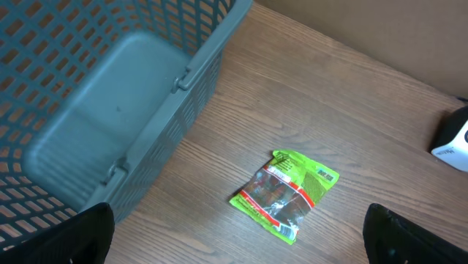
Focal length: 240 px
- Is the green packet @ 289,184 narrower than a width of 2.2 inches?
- no
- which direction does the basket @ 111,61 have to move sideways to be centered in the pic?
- right
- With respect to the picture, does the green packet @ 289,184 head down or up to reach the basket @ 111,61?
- up
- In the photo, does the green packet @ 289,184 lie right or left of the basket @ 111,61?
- right
